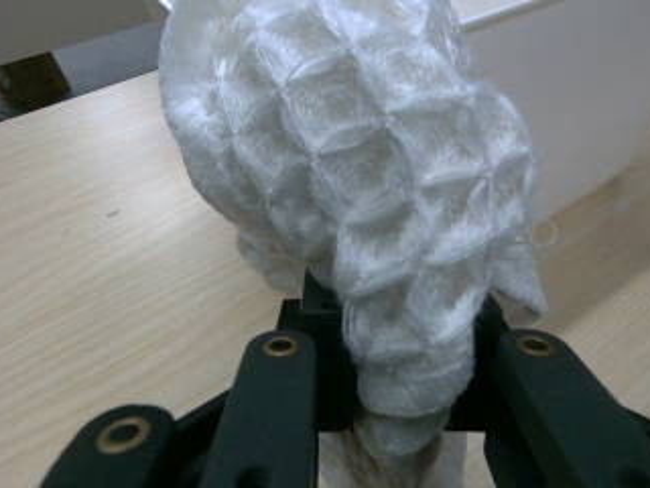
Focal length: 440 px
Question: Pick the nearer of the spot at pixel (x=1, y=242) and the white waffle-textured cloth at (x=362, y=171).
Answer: the white waffle-textured cloth at (x=362, y=171)

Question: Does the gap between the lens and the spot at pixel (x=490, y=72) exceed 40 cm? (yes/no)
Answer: no

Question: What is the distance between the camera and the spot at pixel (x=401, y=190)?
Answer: approximately 6.6 cm

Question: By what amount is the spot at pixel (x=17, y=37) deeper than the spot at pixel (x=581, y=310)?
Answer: approximately 112.0 cm

